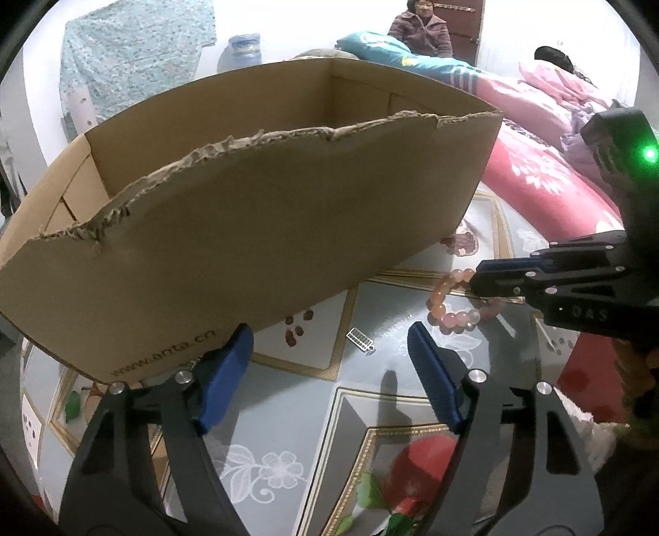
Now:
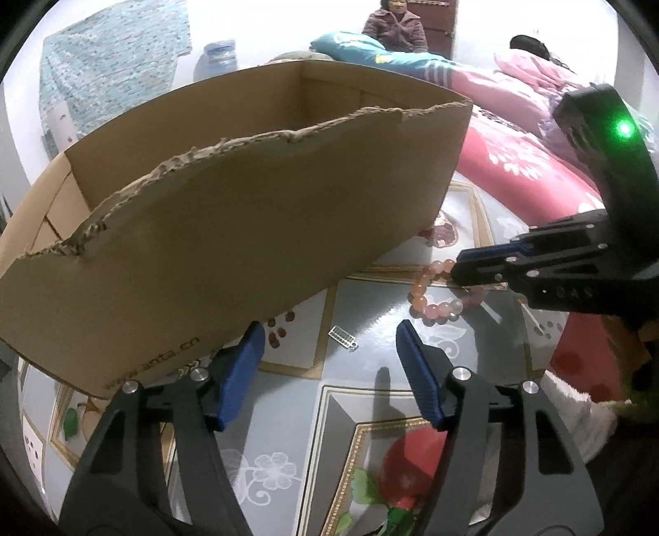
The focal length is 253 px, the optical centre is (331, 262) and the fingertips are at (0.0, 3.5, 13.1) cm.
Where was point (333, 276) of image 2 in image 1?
[354, 278]
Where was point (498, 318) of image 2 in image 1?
[512, 332]
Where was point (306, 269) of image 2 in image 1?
[331, 268]
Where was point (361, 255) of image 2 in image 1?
[383, 259]
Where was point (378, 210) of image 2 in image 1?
[406, 214]
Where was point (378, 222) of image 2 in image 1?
[405, 226]
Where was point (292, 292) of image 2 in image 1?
[311, 291]
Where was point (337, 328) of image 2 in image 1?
[355, 330]
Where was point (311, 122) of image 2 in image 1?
[342, 121]
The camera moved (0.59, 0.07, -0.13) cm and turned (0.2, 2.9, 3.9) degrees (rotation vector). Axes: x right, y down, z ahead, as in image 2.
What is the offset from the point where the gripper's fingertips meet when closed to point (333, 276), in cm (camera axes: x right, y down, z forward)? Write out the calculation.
Same point in image 1: (354, 278)
Lens distortion: small
Corrected for the turn = (354, 278) rotated by (-0.2, -2.9, -3.9) degrees = (342, 278)
Shift in x = 342 - 333 = 9 px, too small to triangulate
Depth ≈ 15.8 cm
Right of the camera = (x - centre x) * depth / focal length = (333 - 331) * 15.8 / 253 = 0.1 cm
Down from the camera = (y - centre y) * depth / focal length = (276 - 262) * 15.8 / 253 = 0.9 cm
From the fingertips = (right, down, depth) - fingertips = (0.1, 0.9, 15.8) - (0.0, 3.5, 13.1) = (0.1, -2.6, 2.7) cm
Between the fingers? no
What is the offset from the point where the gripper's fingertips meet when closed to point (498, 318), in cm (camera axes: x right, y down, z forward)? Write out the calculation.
Same point in image 1: (512, 332)
Lens distortion: too large to triangulate
Depth ≈ 14.6 cm
Right of the camera ≈ 11.7 cm
Down from the camera ≈ 4.0 cm
From the fingertips = (right, down, depth) - fingertips = (11.7, 4.0, 14.6) - (0.0, 3.5, 13.1) = (11.7, 0.5, 1.5) cm
Between the fingers? no
